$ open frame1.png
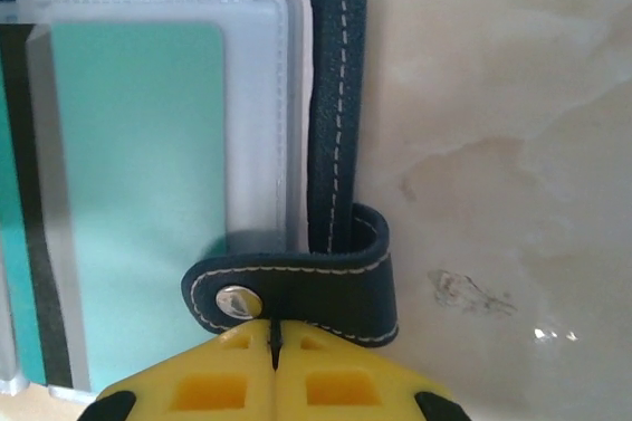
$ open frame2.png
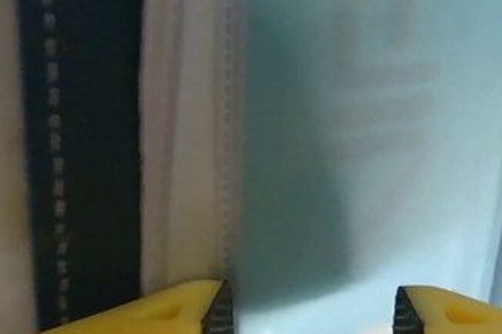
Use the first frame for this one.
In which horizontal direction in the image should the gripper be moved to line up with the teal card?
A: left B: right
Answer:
A
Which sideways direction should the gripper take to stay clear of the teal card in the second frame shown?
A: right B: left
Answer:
B
